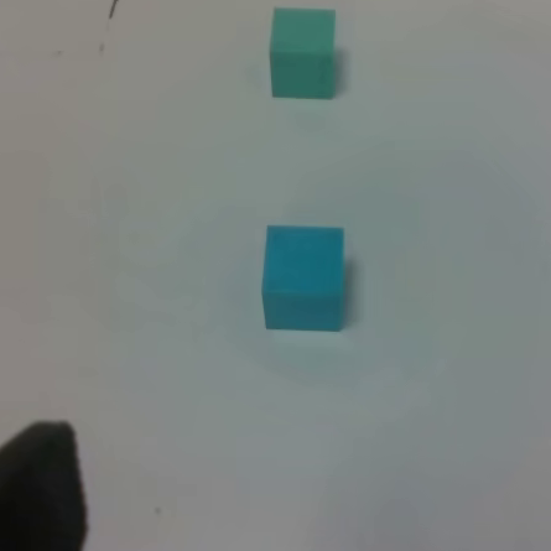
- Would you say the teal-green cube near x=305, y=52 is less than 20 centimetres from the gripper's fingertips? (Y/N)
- N.
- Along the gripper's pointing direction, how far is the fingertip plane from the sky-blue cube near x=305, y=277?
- 24.3 centimetres from the fingertips.
